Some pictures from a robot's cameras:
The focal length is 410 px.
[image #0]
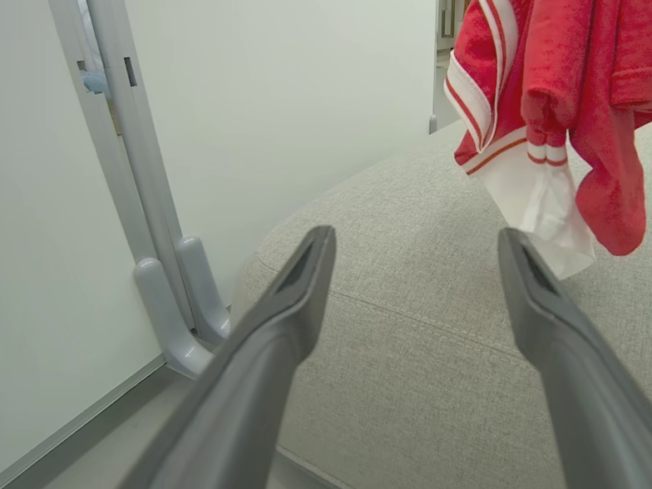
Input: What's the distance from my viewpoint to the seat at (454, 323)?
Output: Approx. 29.9 cm
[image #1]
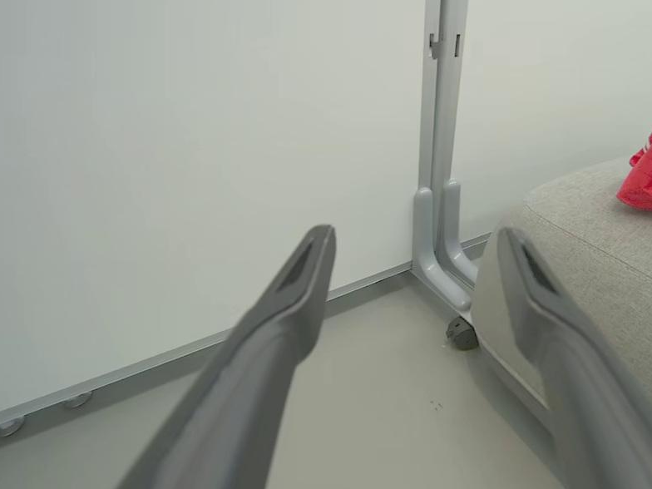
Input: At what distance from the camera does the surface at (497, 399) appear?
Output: Approx. 60.9 cm
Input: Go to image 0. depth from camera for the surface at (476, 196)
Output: Approx. 41.0 cm
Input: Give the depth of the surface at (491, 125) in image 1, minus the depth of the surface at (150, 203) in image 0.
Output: 11.3 cm
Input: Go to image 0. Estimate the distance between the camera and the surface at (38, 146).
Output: Approx. 48.6 cm
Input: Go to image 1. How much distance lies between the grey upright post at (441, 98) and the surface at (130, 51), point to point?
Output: Approx. 44.2 cm
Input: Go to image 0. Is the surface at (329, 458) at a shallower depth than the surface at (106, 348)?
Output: Yes
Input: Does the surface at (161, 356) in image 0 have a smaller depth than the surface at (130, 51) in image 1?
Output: No
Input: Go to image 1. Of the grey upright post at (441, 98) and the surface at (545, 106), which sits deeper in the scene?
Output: The surface at (545, 106)
